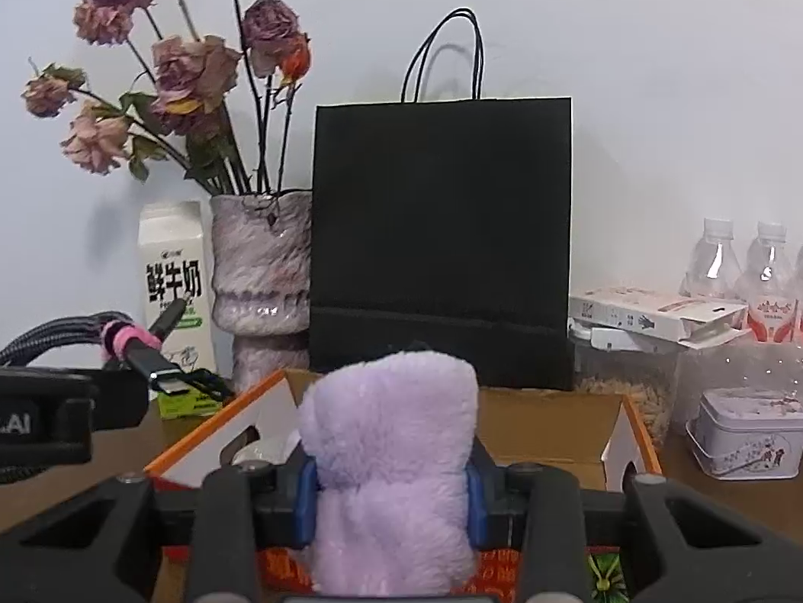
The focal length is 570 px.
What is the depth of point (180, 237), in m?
0.57
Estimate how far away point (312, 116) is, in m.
0.65
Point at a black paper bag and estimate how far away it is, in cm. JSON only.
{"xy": [441, 206], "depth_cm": 51.0}
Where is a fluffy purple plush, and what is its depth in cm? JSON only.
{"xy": [387, 430], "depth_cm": 11.1}
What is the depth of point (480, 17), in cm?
56.0
